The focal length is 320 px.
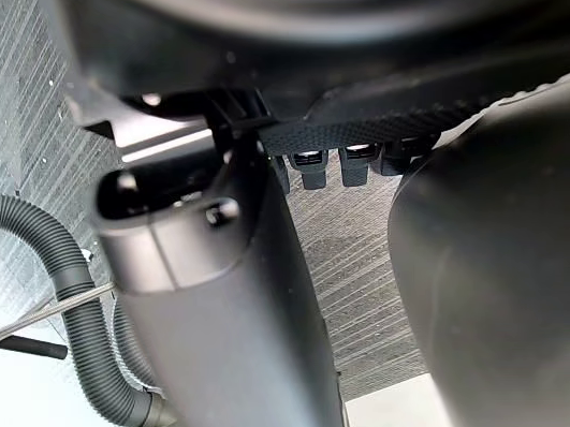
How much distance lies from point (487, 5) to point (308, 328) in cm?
6.0

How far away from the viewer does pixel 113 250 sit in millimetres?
49

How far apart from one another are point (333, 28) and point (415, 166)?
0.090 meters

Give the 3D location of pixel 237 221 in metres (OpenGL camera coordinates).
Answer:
(-0.008, -0.001, -0.052)

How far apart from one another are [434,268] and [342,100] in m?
0.053

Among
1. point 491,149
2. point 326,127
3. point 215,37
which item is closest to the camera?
point 215,37

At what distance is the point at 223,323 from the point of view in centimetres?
5.4

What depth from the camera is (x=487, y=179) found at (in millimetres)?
71

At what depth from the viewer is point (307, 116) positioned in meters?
0.063

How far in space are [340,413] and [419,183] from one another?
7.8 centimetres

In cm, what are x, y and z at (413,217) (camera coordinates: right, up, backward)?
(4.6, -0.1, -11.4)

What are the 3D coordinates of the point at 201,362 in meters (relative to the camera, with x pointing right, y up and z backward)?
(-0.015, -0.026, -0.055)

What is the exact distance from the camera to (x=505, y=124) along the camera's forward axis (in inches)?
3.95

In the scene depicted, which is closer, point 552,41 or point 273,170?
point 552,41

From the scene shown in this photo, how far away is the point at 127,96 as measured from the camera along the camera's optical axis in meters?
0.054

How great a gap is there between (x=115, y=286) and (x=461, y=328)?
0.225 feet

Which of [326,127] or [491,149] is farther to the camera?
[491,149]

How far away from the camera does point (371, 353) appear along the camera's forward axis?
670 mm

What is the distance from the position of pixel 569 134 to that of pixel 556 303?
0.101 ft

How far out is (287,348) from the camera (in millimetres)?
60

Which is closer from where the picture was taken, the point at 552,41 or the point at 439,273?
the point at 552,41

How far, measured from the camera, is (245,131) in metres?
0.066

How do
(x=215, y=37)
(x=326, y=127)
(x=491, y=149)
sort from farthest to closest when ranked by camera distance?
(x=491, y=149), (x=326, y=127), (x=215, y=37)
